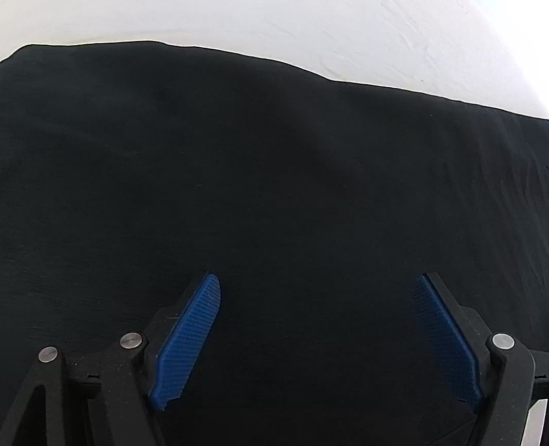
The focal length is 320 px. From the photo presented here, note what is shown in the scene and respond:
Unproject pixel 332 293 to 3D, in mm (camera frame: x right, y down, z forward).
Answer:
(27, 34, 148)

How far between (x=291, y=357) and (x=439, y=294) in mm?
72

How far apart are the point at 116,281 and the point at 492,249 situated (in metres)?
0.225

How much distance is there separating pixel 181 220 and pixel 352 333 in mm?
97

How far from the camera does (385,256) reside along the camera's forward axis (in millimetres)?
161

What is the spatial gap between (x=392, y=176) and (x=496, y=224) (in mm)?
94

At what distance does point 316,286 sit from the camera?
14.8 centimetres

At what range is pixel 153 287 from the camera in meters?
0.131

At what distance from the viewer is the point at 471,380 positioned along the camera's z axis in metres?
0.062

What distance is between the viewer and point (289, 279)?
0.481 feet

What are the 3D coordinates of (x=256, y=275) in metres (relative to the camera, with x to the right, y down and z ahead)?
(-0.008, 0.024, 0.144)

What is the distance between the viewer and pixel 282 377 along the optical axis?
0.131m

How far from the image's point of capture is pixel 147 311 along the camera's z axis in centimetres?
12.7

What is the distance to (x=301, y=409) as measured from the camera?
0.415 ft

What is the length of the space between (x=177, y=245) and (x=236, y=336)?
0.158ft

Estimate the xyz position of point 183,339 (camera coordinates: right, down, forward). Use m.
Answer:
(-0.029, 0.036, 0.091)

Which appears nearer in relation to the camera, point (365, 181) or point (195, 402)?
point (195, 402)

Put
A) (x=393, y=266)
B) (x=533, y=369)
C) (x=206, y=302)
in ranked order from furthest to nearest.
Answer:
(x=393, y=266) → (x=206, y=302) → (x=533, y=369)

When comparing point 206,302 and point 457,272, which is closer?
point 206,302

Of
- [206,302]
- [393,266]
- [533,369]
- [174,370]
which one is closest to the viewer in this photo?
[533,369]

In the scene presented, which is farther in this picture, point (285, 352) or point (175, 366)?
point (285, 352)

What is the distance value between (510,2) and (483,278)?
1382 millimetres

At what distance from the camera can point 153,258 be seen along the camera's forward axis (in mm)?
136
